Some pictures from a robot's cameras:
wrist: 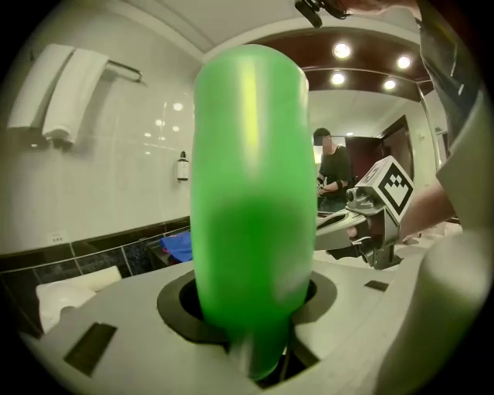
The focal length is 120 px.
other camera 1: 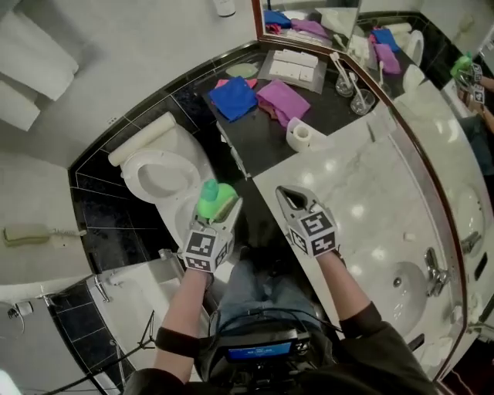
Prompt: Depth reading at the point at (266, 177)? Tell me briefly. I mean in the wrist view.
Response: 0.044 m from the camera.

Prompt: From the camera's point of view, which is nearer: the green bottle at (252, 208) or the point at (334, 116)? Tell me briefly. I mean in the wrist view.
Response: Pretty sure it's the green bottle at (252, 208).

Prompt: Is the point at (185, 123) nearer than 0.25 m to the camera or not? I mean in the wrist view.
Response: no

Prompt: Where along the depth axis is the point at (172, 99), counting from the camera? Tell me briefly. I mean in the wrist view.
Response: Around 0.512 m.

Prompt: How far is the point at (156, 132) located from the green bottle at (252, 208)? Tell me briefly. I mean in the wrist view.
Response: Straight line: 0.718 m.

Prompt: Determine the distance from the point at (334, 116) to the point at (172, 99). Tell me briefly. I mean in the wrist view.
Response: ~2.211 m

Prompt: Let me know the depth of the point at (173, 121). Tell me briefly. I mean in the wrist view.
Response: 0.549 m.

